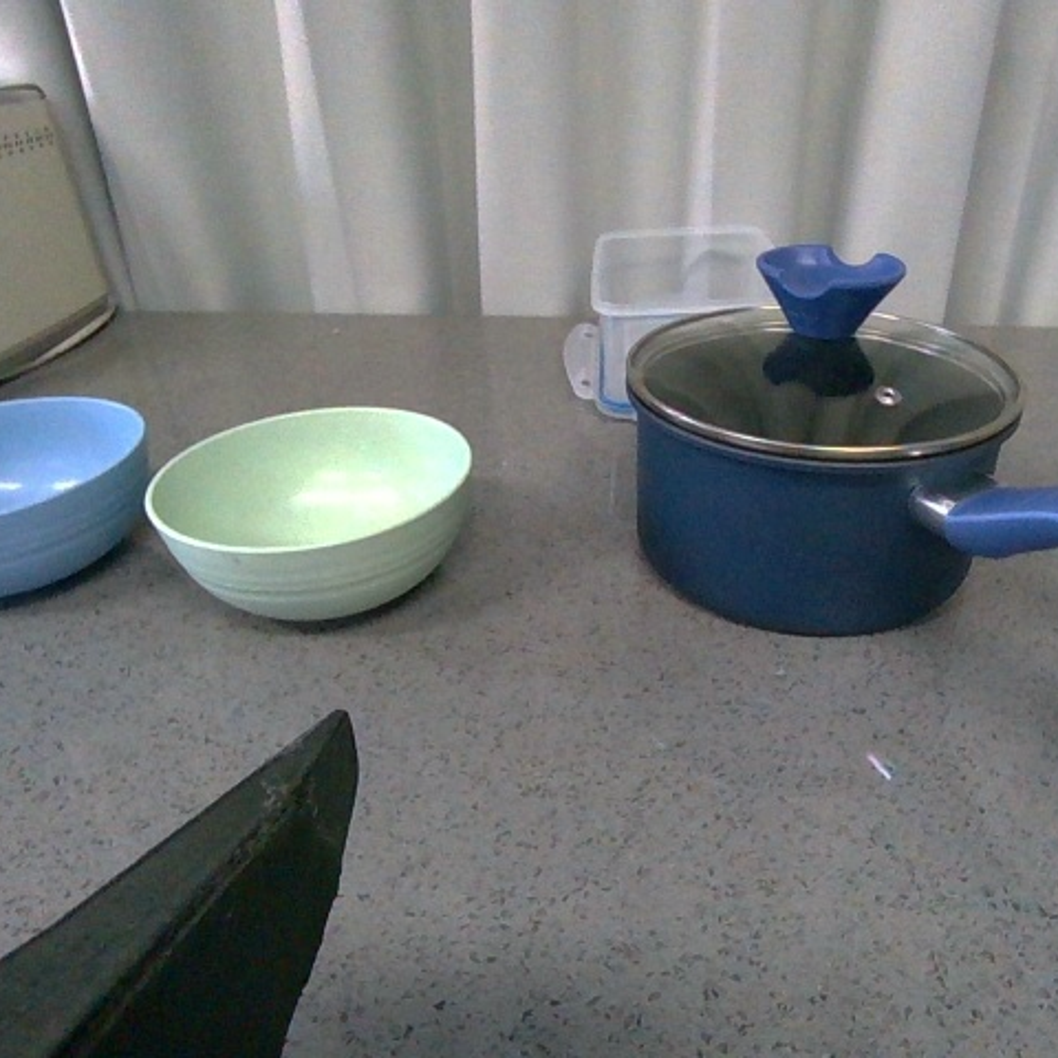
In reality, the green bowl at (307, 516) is 12.6 cm wide.
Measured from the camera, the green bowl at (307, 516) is 43.1 cm away.
